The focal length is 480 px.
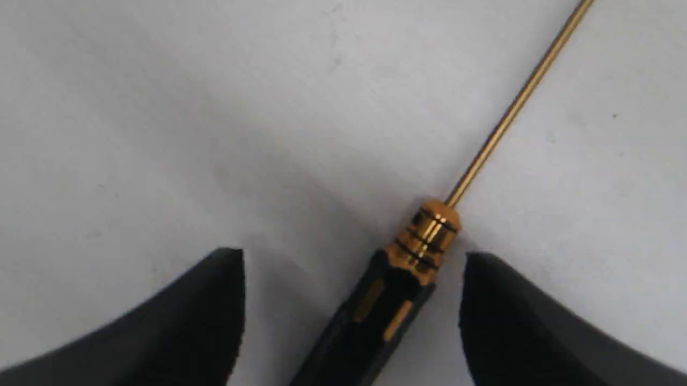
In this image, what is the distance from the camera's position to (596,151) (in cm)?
13.0

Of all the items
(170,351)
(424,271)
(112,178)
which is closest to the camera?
(170,351)

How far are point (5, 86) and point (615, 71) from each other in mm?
179

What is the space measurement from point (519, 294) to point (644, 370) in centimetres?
2.7

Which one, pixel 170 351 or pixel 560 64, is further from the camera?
pixel 560 64

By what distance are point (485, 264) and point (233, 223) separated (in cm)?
7.3

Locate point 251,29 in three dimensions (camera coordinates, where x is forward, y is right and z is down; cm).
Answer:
(14.0, -2.7, -4.4)

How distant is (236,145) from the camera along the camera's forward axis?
0.141 meters

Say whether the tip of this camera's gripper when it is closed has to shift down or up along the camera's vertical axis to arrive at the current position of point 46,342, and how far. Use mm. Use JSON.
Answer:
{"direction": "down", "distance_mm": 24}

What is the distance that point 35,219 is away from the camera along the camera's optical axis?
0.149 meters

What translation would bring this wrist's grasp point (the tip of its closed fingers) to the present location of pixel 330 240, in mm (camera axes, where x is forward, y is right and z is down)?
(18, -6, -9)

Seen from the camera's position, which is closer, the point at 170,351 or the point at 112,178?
the point at 170,351

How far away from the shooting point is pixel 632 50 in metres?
0.129

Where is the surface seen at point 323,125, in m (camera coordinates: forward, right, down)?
(0.138, -0.006, -0.016)

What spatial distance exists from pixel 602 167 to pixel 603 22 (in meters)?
0.039

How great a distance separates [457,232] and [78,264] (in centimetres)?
11.4

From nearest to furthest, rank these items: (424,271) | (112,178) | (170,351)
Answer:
1. (170,351)
2. (424,271)
3. (112,178)

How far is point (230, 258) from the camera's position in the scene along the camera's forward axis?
110 mm

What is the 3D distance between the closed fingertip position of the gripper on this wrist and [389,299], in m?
0.012

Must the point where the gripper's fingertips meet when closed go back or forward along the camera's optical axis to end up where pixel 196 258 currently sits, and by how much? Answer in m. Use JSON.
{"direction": "forward", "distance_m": 0.023}

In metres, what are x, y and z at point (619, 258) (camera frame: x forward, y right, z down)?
(0.130, 0.074, 0.021)

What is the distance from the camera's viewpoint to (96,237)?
0.147m

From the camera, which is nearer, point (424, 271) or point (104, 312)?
point (424, 271)

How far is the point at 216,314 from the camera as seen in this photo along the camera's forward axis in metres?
0.099

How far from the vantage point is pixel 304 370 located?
137 mm

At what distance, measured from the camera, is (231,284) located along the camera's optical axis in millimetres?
109

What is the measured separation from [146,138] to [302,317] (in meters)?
0.071
